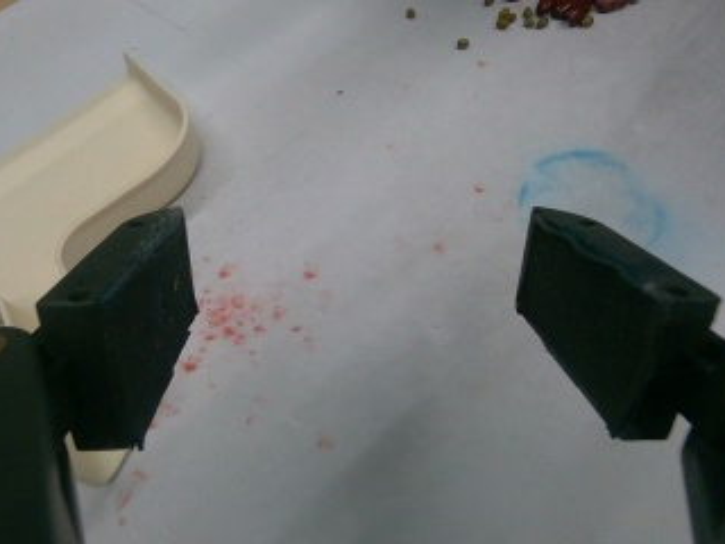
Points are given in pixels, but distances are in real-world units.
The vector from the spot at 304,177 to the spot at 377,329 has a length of 7.5 cm.
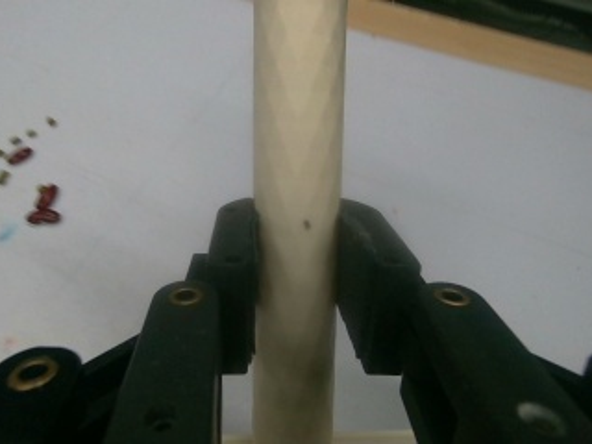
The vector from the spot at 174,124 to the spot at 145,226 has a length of 7.8 cm.
